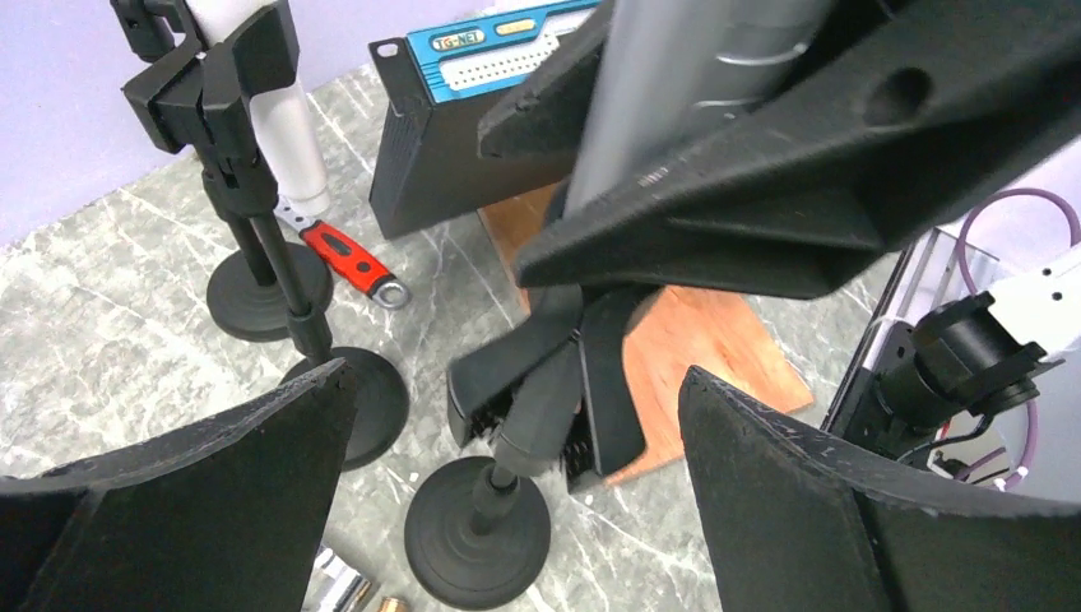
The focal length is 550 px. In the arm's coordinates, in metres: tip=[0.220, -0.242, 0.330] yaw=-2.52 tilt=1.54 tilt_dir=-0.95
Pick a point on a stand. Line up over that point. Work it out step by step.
Stand: pixel (189, 94)
Going straight down, the gripper lands at: (516, 374)
Gap right in the image ≈ -0.126 m
Gap up in the image ≈ 0.107 m
Image right, in the arm's axes = (cos(yaw), sin(yaw)) = (cos(-2.52), sin(-2.52)) = (-0.813, -0.582)
Image up, in the arm's axes = (-sin(yaw), cos(yaw)) = (0.582, -0.813)
Move = gap right × image right + gap up × image up = -0.126 × (-0.813, -0.582) + 0.107 × (0.582, -0.813) = (0.165, -0.014) m
Goal = tip + move = (0.220, -0.242) + (0.165, -0.014) = (0.385, -0.256) m
Length of the move = √(0.165² + (-0.014)²) = 0.166 m
Lined up already (within 0.02 m)? 0.166 ≥ 0.02, so no
